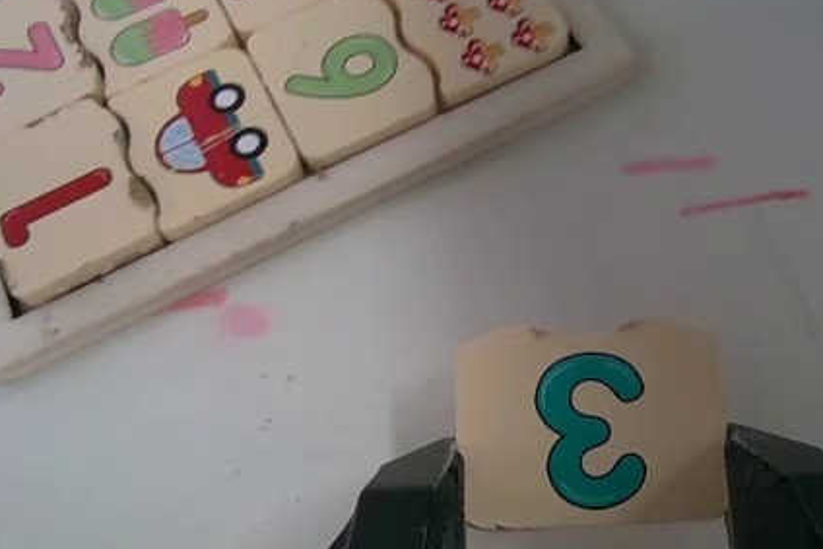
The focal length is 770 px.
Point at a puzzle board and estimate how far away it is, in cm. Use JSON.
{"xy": [12, 338], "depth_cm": 12.7}
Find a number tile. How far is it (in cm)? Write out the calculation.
Pixel: (346, 82)
Endpoints: (277, 108), (402, 45)
Span in pixels = √((402 − 277)² + (108 − 45)²) = 140 px
Physical span ≈ 2.6 cm
Distance = focal length × physical span / span in pixels = 770 × 2.6 / 140 = 14.3 cm
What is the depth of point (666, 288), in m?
0.126
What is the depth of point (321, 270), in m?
0.131
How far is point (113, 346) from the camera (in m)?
0.127
